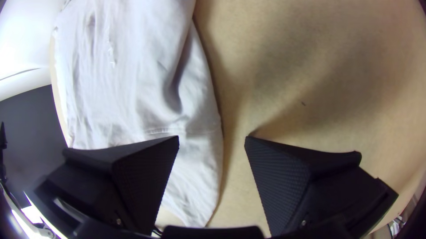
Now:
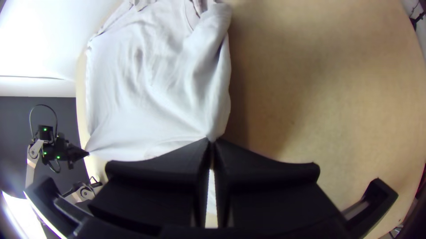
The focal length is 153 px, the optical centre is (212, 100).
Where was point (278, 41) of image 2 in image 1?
out of view
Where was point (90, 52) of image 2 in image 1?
[57, 32]
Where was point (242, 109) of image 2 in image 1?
[221, 80]
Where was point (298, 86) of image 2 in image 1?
[312, 44]
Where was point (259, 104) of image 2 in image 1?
[249, 72]
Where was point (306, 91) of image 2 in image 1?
[325, 54]
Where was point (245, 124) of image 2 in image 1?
[226, 103]
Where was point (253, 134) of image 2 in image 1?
[240, 118]
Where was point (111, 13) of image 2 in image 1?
out of view
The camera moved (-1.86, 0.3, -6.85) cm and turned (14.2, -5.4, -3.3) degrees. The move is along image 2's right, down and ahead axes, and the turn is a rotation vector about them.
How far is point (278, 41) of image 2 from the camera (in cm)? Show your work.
Match in image 1: out of view, so can't triangulate
Depth: about 15.9 cm
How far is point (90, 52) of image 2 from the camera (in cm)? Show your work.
Match in image 1: (57, 32)
Lens distortion: too large to triangulate
Depth: about 46.2 cm
